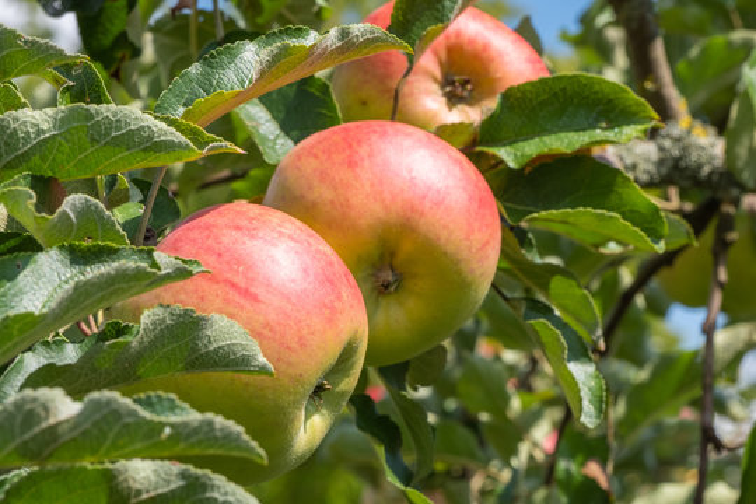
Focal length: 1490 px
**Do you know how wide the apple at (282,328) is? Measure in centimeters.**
Roughly 7.6 centimeters.

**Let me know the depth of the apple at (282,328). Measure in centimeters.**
Roughly 41.3 centimeters.

